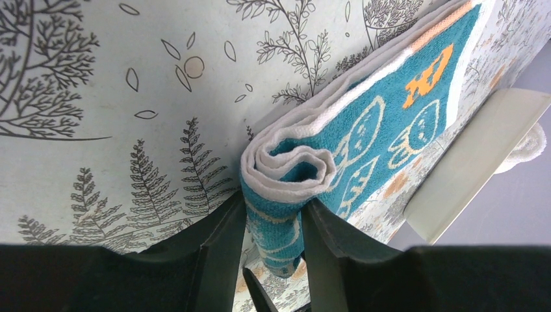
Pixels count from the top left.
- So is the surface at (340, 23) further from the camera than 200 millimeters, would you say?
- No.
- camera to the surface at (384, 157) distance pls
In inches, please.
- Somewhere near 8.7 inches.
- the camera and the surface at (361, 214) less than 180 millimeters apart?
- No.
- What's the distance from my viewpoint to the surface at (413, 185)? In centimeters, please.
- Approximately 50.4 centimeters.
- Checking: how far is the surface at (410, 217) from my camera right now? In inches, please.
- 22.7 inches.
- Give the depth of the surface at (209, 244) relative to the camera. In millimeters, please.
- About 77 millimeters.
